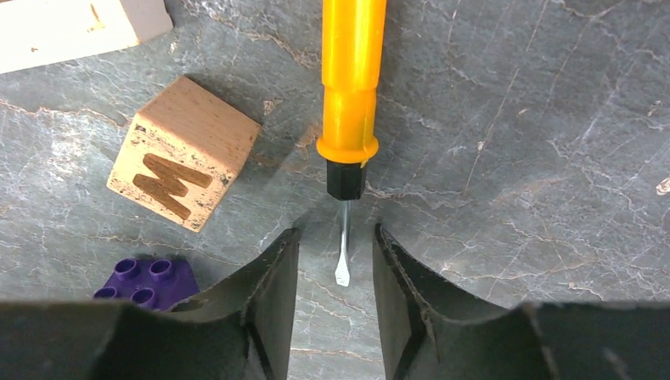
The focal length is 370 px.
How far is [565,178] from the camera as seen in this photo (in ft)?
0.43

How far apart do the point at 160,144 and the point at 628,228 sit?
172mm

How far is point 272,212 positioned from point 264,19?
0.233ft

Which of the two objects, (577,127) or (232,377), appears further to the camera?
(577,127)

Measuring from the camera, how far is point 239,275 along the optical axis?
9.5 centimetres

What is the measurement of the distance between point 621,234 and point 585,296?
3.9cm

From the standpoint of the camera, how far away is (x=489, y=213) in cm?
14.3

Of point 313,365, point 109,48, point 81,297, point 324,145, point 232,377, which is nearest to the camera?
point 232,377

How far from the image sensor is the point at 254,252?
0.16m

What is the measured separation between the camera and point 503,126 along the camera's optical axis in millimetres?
121

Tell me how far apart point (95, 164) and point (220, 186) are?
0.225 ft

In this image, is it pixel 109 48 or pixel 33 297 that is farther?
pixel 33 297

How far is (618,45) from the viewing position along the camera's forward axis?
10.5cm

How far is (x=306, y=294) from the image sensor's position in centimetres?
17.6

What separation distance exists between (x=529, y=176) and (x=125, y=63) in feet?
0.47

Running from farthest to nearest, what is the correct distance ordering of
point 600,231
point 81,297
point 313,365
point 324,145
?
point 313,365, point 81,297, point 600,231, point 324,145

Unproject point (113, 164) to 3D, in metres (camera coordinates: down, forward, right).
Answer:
(-0.010, 0.138, -0.083)

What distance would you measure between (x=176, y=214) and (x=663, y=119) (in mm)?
157

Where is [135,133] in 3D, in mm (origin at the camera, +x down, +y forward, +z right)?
(-15, 96, -52)

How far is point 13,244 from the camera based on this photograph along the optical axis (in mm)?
167

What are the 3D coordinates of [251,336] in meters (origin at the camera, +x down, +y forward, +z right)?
(0.028, 0.070, -0.016)

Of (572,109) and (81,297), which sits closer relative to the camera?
(572,109)

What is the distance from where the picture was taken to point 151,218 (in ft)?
0.50
